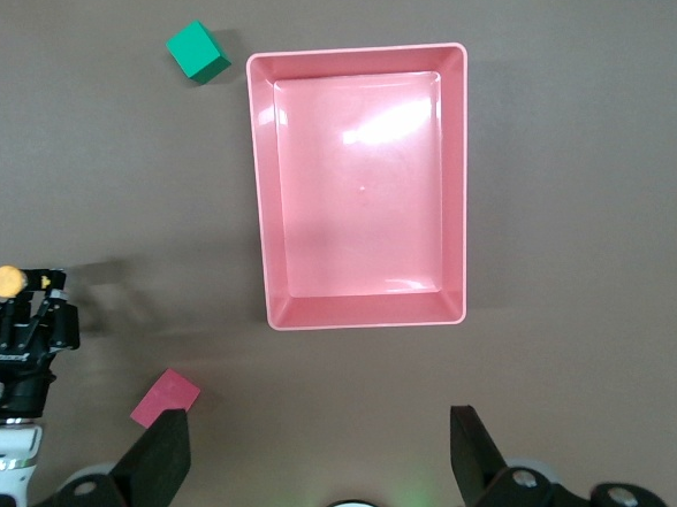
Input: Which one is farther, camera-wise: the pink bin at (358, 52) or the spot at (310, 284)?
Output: spot at (310, 284)
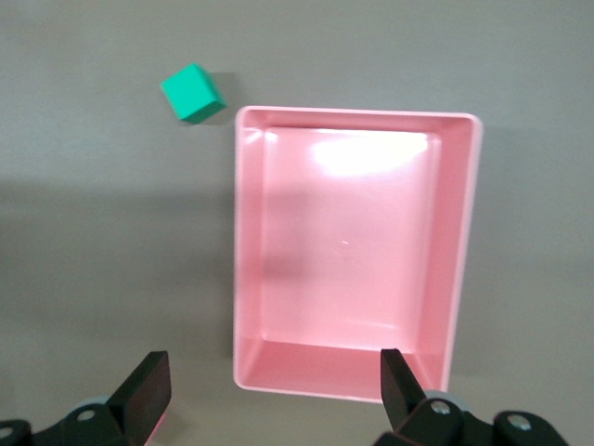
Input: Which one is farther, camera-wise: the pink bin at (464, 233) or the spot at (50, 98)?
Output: spot at (50, 98)
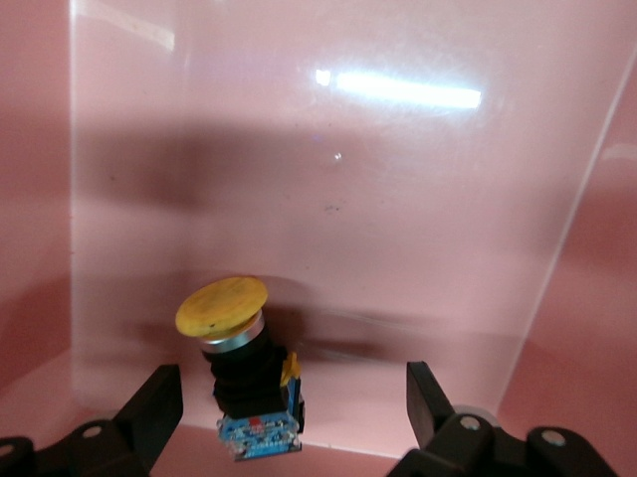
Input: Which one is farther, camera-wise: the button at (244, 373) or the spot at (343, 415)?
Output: spot at (343, 415)
